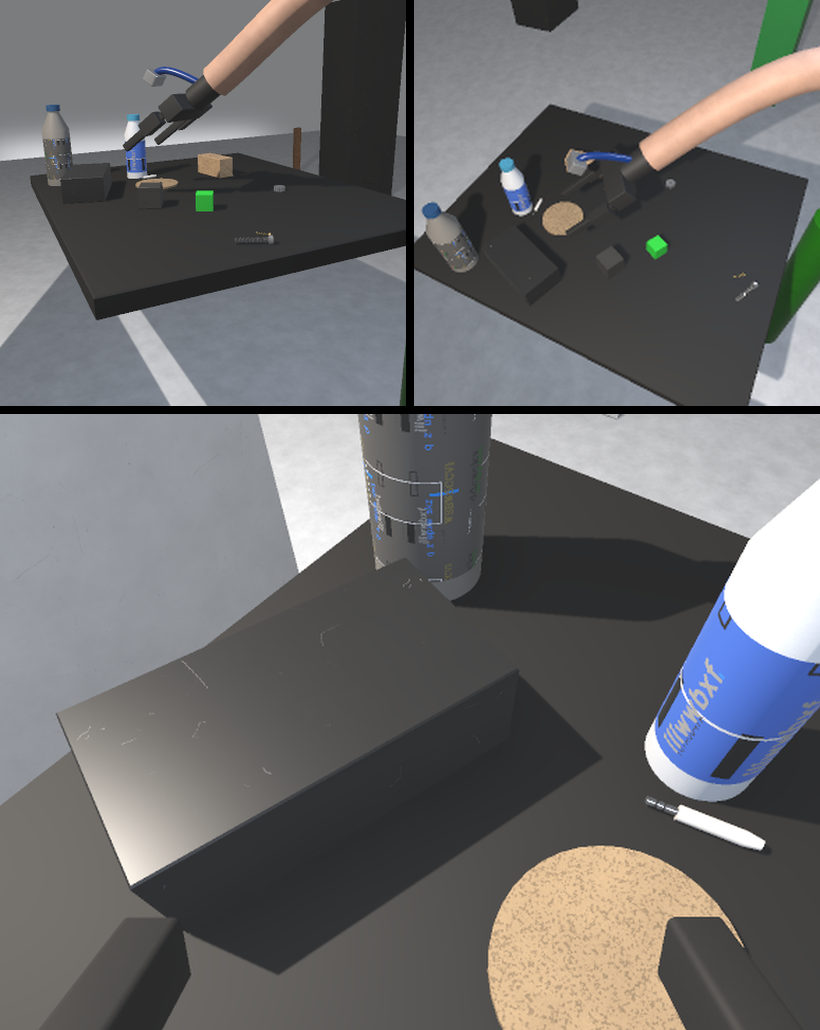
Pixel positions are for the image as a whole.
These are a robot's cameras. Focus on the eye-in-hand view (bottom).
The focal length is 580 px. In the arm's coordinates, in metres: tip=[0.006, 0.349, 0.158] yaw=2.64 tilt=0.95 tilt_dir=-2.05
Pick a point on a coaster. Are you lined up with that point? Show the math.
Coaster: at (594, 969)
Where the gripper would land if it went straight down: (433, 1018)
Gap right in the image: about 0.058 m
Gap up in the image: about 0.016 m
Image right, in the arm's axes = (cos(yaw), sin(yaw)) = (cos(2.64), sin(2.64)) = (-0.877, 0.481)
Image up, in the arm's axes = (-sin(yaw), cos(yaw)) = (-0.481, -0.877)
Move = gap right * image right + gap up * image up = 0.058 * (-0.877, 0.481) + 0.016 * (-0.481, -0.877) = (-0.059, 0.014) m
Goal = tip + move = (0.006, 0.349) + (-0.059, 0.014) = (-0.053, 0.363) m
Distance to move = sqrt((-0.059)^2 + 0.014^2) = 0.061 m
Lined up (within 0.02 m)? 0.061 >= 0.02, so no
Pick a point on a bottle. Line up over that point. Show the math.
Bottle: at (785, 626)
Where the gripper would land if it went straight down: (433, 1018)
Gap right in the image: about 0.105 m
Gap up in the image: about 0.093 m
Image right, in the arm's axes = (cos(yaw), sin(yaw)) = (cos(2.64), sin(2.64)) = (-0.877, 0.481)
Image up, in the arm's axes = (-sin(yaw), cos(yaw)) = (-0.481, -0.877)
Move = gap right * image right + gap up * image up = 0.105 * (-0.877, 0.481) + 0.093 * (-0.481, -0.877) = (-0.137, -0.031) m
Goal = tip + move = (0.006, 0.349) + (-0.137, -0.031) = (-0.131, 0.318) m
Distance to move = sqrt((-0.137)^2 + (-0.031)^2) = 0.140 m
Already lined up (within 0.02 m)? 0.140 >= 0.02, so no
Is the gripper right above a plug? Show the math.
Plug: at (708, 826)
Where the gripper would land if it went straight down: (433, 1018)
Gap right in the image: about 0.114 m
Gap up in the image: about 0.073 m
Image right, in the arm's axes = (cos(yaw), sin(yaw)) = (cos(2.64), sin(2.64)) = (-0.877, 0.481)
Image up, in the arm's axes = (-sin(yaw), cos(yaw)) = (-0.481, -0.877)
Move = gap right * image right + gap up * image up = 0.114 * (-0.877, 0.481) + 0.073 * (-0.481, -0.877) = (-0.135, -0.009) m
Goal = tip + move = (0.006, 0.349) + (-0.135, -0.009) = (-0.129, 0.340) m
Distance to move = sqrt((-0.135)^2 + (-0.009)^2) = 0.135 m
Lined up (within 0.02 m)? 0.135 >= 0.02, so no
